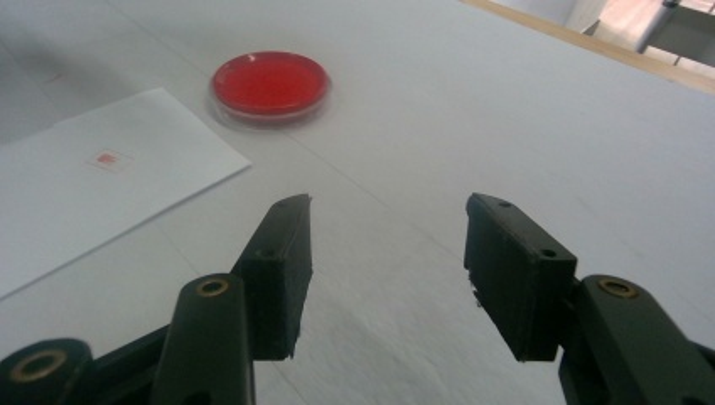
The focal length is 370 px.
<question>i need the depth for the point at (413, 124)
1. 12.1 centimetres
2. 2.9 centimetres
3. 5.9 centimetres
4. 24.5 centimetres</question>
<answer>4.</answer>
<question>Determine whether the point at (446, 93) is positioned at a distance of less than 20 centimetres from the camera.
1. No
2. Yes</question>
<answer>1.</answer>
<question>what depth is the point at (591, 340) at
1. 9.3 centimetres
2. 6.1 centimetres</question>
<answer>2.</answer>
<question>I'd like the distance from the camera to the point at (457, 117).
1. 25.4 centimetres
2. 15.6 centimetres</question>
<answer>1.</answer>
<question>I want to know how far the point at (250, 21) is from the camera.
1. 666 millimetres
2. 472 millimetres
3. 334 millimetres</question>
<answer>3.</answer>
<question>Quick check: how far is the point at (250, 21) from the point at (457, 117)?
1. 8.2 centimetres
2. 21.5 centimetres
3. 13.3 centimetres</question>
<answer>2.</answer>
